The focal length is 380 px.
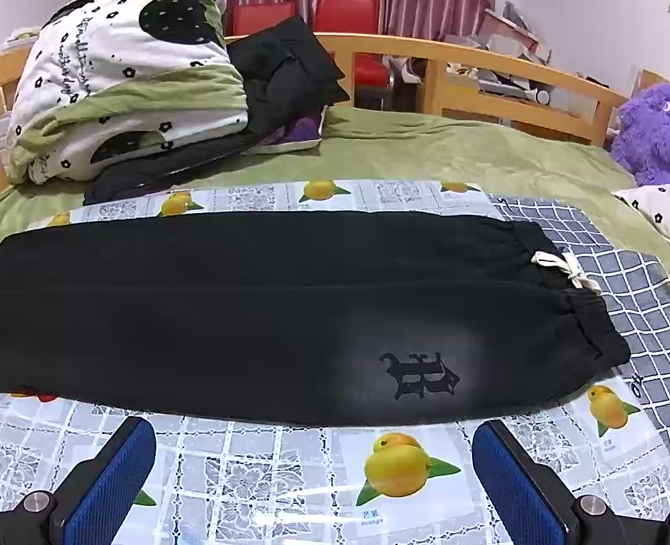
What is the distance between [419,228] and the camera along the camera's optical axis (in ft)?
1.827

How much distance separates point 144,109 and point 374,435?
673 mm

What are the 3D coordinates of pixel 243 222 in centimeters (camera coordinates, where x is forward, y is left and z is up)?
(55.4, 13.4, 7.6)

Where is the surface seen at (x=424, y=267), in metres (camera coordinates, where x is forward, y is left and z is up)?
(0.489, -0.116, 0.008)

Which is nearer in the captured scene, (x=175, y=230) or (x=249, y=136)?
(x=175, y=230)

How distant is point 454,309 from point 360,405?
155mm

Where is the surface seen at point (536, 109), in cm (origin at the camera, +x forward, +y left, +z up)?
(108.2, -67.6, 56.0)

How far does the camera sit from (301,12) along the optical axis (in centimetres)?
191.0

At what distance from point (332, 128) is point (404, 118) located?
0.230 meters

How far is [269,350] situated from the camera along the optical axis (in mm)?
353

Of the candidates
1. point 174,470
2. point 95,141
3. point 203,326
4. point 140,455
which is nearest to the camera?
point 140,455

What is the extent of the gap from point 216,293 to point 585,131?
1.352 meters

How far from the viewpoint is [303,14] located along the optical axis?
6.292 ft

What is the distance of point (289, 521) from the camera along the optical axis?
237mm

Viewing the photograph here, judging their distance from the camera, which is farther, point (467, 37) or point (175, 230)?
point (467, 37)

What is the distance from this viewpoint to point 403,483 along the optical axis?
267 mm

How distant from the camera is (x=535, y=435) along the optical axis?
0.297 m

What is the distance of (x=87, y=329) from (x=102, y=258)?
16.4 cm

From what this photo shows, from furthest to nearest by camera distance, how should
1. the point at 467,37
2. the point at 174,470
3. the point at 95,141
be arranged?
the point at 467,37 → the point at 95,141 → the point at 174,470

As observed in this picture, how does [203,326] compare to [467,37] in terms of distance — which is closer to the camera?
[203,326]

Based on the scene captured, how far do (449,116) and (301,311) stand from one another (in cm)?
98.0

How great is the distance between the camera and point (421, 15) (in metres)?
1.999

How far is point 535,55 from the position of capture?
5.605ft
